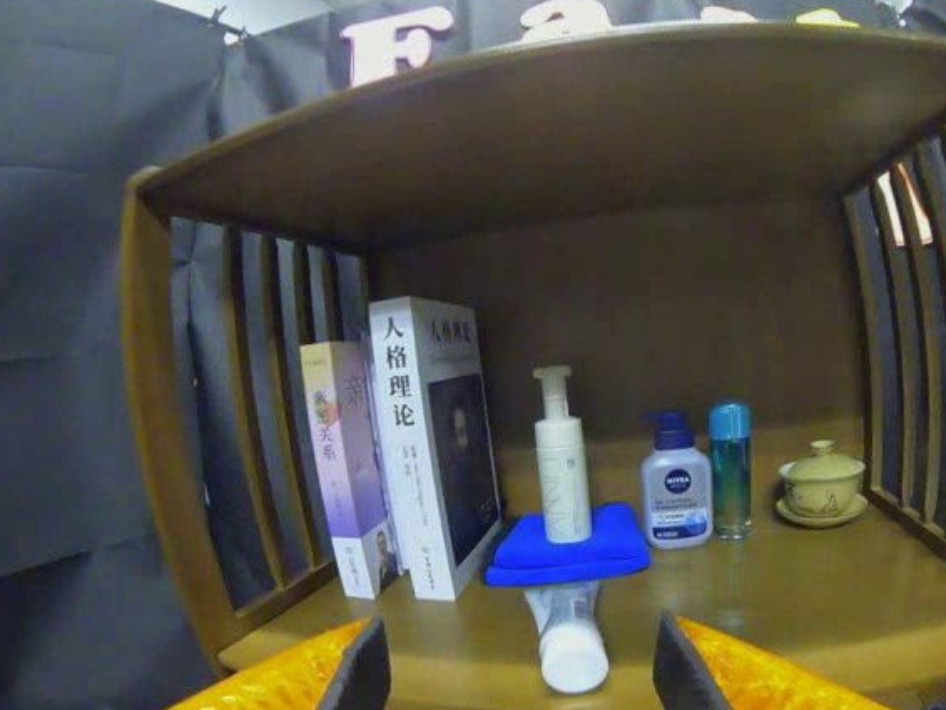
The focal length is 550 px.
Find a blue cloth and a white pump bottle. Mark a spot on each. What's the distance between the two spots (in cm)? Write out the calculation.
Blue cloth: at (535, 562), depth ≈ 43.0 cm
White pump bottle: at (564, 475), depth ≈ 47.8 cm
Difference across the image ≈ 8.0 cm
Depth difference = 47.8 - 43.0 = 4.8 cm
Distance = sqrt(difference across the image^2 + depth difference^2) = sqrt(8.0^2 + 4.8^2) = 9.3 cm
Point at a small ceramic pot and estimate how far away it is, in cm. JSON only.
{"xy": [824, 475], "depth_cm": 43.8}
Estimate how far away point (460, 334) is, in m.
0.489
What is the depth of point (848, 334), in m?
0.503
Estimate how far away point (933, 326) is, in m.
0.338
